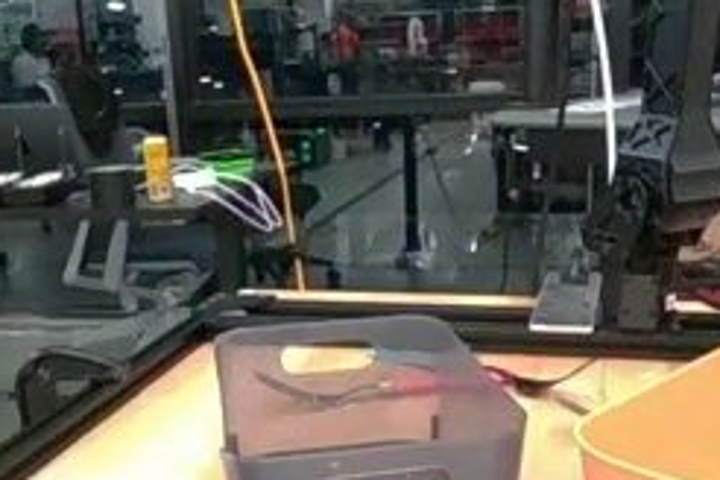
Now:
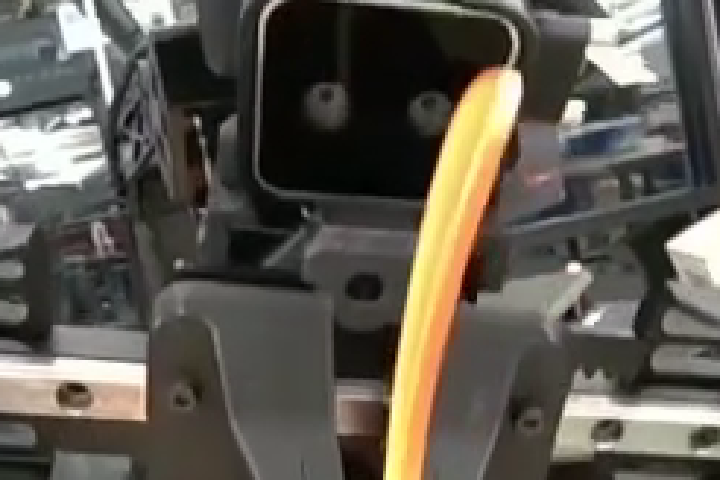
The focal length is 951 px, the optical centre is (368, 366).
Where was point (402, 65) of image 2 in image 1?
moved
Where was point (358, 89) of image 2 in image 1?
moved
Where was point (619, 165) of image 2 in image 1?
out of view
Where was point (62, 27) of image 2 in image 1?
out of view
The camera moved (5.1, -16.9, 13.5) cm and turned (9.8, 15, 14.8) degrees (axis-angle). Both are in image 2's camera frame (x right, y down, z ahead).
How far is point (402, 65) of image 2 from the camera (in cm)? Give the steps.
Same point in image 1: it moved, so can't triangulate
Estimated depth ≈ 16.2 cm
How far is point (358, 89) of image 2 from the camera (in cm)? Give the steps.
Same point in image 1: it moved, so can't triangulate
Estimated depth ≈ 16.4 cm
